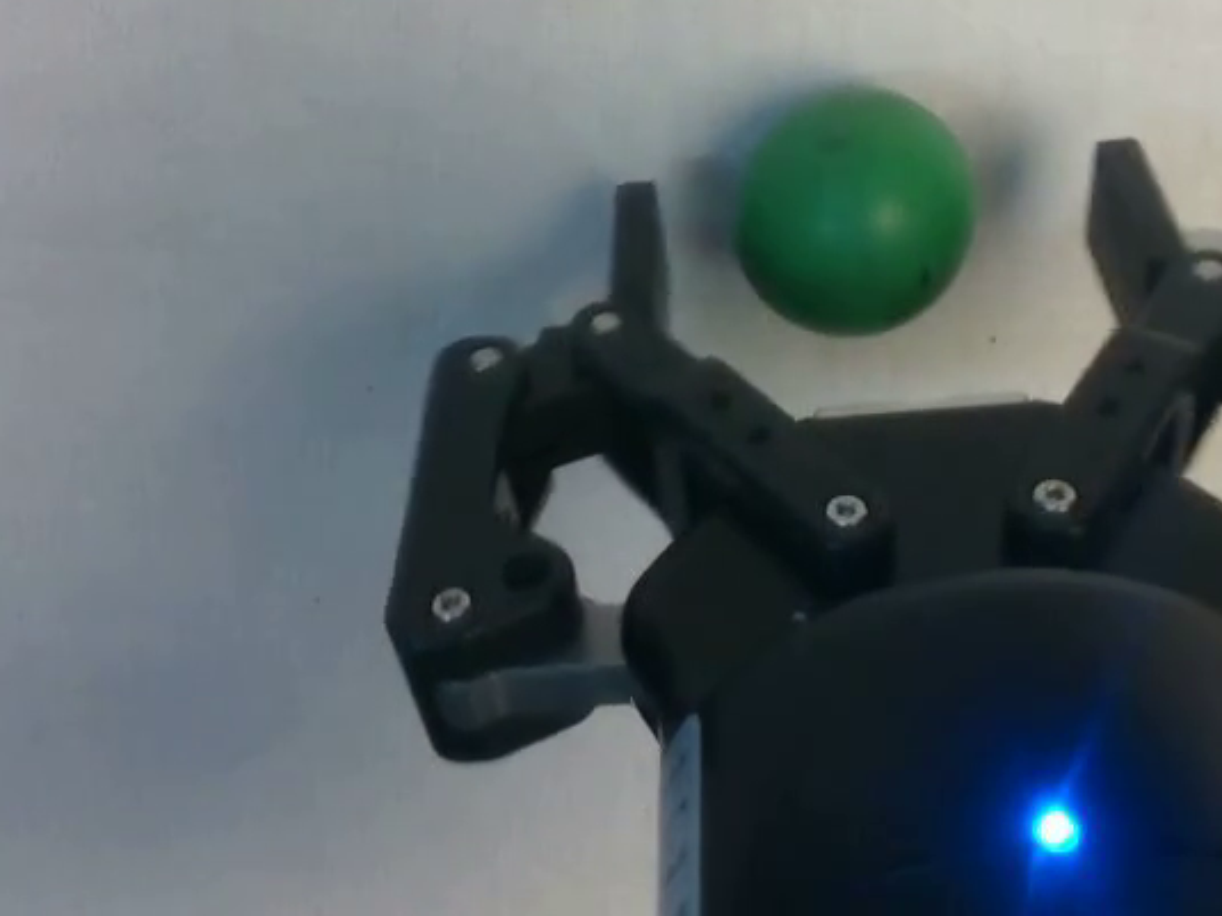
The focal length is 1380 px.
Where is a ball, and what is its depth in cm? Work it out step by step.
Position in the image: (855, 209)
Edge pixels: (807, 327), (899, 96)
Size in the image = √((899 − 807)² + (327 − 96)²) = 249 px
True size ≈ 4.3 cm
Depth = focal length × true size / size in the image = 1380 × 4.3 / 249 = 23.8 cm
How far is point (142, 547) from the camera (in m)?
0.31
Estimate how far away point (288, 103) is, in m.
0.25
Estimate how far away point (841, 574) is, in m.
0.13
